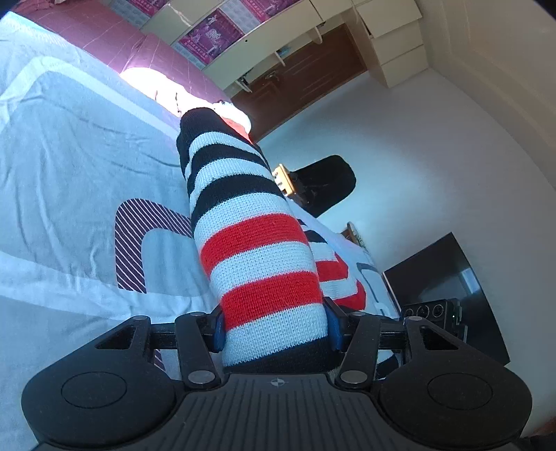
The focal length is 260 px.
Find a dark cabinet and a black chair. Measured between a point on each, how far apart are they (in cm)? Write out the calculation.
Dark cabinet: pixel (441, 277), depth ≈ 184.7 cm
Black chair: pixel (326, 180), depth ≈ 286.7 cm
Offset across the image ≈ 127.0 cm
Depth offset = 286.7 - 184.7 = 102.0 cm
Distance = sqrt(offset across the image^2 + depth offset^2) = sqrt(127.0^2 + 102.0^2) = 162.9 cm
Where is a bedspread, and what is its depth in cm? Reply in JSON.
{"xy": [70, 166], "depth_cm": 14.9}
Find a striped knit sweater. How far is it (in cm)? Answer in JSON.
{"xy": [257, 250], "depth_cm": 14.6}
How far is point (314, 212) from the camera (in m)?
2.95
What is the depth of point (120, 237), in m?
0.17
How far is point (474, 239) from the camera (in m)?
1.92
